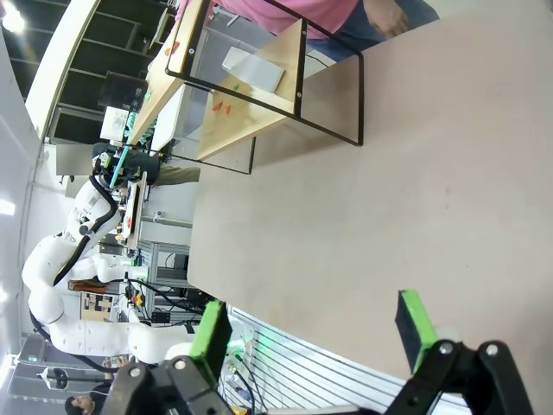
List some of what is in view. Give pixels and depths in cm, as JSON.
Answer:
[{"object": "shelf", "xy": [251, 112], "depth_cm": 57.0}]

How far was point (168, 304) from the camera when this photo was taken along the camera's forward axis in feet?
7.59

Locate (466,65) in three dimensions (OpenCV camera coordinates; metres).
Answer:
(0.291, -0.228, 0.379)

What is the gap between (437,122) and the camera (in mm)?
420

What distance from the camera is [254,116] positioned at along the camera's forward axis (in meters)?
0.56

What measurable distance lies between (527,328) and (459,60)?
399mm

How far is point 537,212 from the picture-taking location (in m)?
0.28

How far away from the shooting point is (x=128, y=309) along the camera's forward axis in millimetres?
2306

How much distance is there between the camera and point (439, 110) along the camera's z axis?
41.9cm

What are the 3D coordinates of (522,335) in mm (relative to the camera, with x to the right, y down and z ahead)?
(298, 149, 272)

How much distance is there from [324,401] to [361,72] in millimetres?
765

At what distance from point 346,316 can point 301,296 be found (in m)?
0.12

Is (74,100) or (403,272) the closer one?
(403,272)

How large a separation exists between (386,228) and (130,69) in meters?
5.59

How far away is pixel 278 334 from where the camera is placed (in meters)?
0.87

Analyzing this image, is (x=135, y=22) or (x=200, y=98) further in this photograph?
(x=135, y=22)

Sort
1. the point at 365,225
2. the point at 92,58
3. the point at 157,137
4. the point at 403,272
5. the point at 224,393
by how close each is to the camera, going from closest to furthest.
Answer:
the point at 403,272 < the point at 365,225 < the point at 224,393 < the point at 157,137 < the point at 92,58

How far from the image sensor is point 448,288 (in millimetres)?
375
